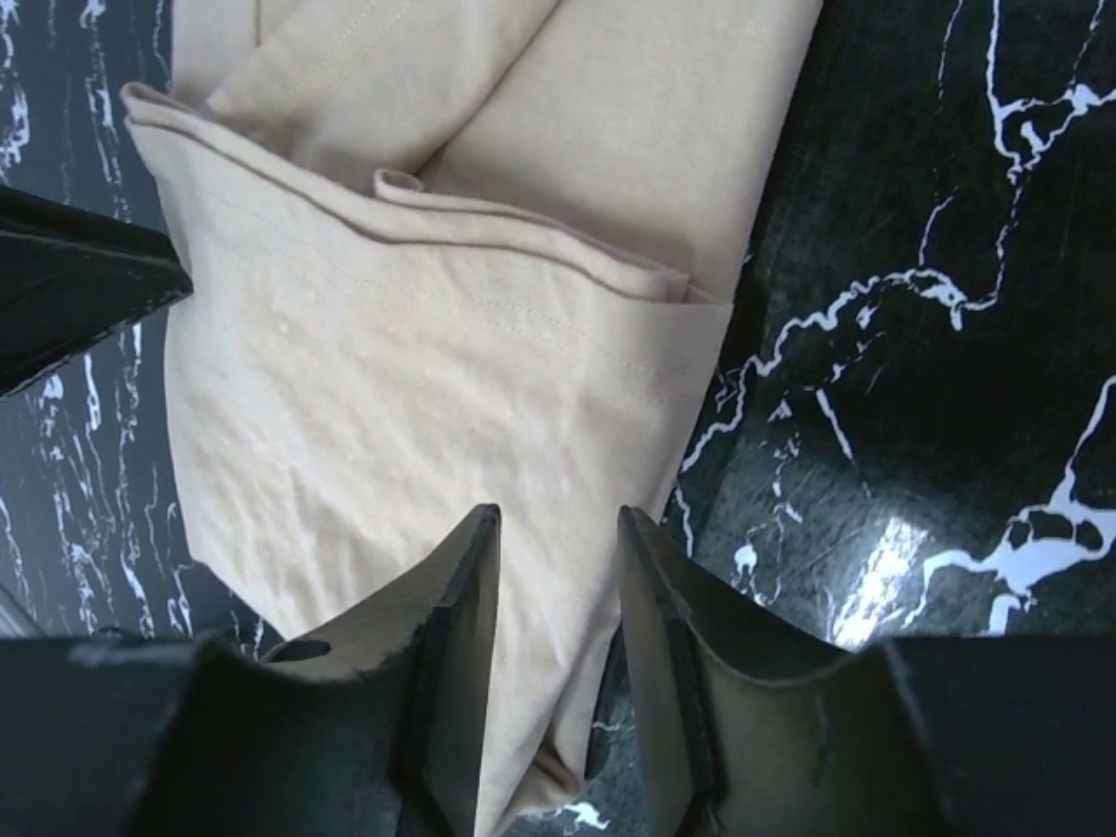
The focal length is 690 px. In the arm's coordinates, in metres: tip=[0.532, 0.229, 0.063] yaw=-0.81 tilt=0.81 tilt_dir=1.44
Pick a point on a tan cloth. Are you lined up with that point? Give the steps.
Tan cloth: at (401, 353)
Going straight down, the gripper lands at: (619, 477)
Error right in the picture ≈ -0.075 m
Error up in the picture ≈ 0.026 m
Picture right, in the arm's axes = (cos(yaw), sin(yaw)) = (cos(-0.81), sin(-0.81)) = (0.689, -0.724)
Picture up, in the arm's axes = (-sin(yaw), cos(yaw)) = (0.724, 0.689)
Move = error right × picture right + error up × picture up = -0.075 × (0.689, -0.724) + 0.026 × (0.724, 0.689) = (-0.033, 0.072) m
New position = tip + move = (0.532, 0.229) + (-0.033, 0.072) = (0.499, 0.301) m
Distance to move = √((-0.033)² + 0.072²) = 0.079 m
Lined up (within 0.02 m)? 0.079 ≥ 0.02, so no
